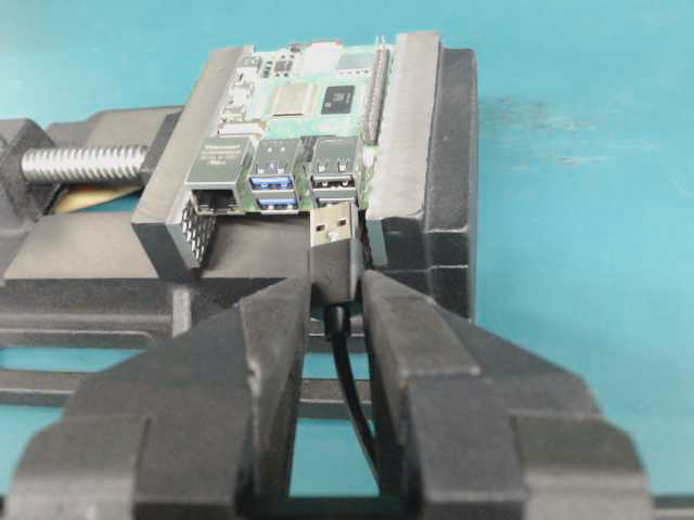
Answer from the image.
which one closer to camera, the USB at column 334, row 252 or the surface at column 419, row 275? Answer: The USB at column 334, row 252
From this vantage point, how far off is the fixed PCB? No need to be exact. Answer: 24 centimetres
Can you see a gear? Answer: No
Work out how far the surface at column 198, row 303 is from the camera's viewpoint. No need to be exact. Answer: 24 centimetres
